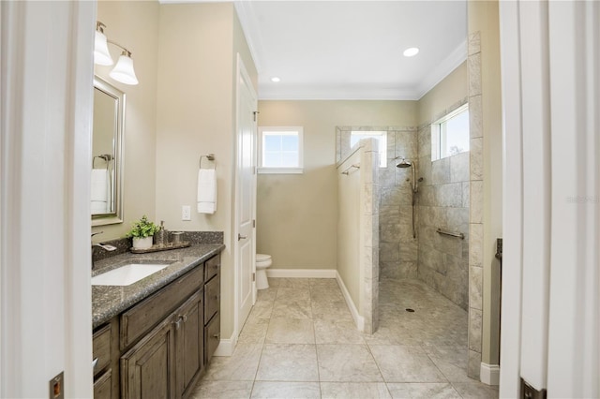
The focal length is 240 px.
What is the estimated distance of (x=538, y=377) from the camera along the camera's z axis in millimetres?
369

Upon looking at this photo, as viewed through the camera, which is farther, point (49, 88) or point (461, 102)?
point (461, 102)

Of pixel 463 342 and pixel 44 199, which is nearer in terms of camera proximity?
pixel 44 199

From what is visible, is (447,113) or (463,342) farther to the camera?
(447,113)

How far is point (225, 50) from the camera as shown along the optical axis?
6.54 ft

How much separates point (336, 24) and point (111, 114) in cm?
215

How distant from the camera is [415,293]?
10.6 ft

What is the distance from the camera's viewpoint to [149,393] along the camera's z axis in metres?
1.04

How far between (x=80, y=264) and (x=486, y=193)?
2058 millimetres

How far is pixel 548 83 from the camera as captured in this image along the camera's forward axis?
13.9 inches

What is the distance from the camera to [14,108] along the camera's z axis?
299 mm

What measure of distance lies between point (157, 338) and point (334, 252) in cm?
298

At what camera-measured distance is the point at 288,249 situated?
12.6ft

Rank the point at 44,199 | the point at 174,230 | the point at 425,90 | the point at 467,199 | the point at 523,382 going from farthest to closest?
the point at 425,90, the point at 467,199, the point at 174,230, the point at 523,382, the point at 44,199

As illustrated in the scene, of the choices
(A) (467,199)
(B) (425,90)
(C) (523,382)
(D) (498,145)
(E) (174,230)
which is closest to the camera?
(C) (523,382)

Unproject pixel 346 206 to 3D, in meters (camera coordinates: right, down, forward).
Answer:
(0.58, 0.09, 3.07)

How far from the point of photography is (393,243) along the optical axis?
12.5 feet

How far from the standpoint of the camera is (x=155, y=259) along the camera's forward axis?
4.93ft

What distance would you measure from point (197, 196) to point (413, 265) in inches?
132

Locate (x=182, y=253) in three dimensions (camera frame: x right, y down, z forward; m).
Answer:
(-0.80, 0.36, 1.65)

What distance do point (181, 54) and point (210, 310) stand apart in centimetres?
202

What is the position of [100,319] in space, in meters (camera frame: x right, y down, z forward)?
(-0.64, 0.39, 0.79)

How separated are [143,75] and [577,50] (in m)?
2.30
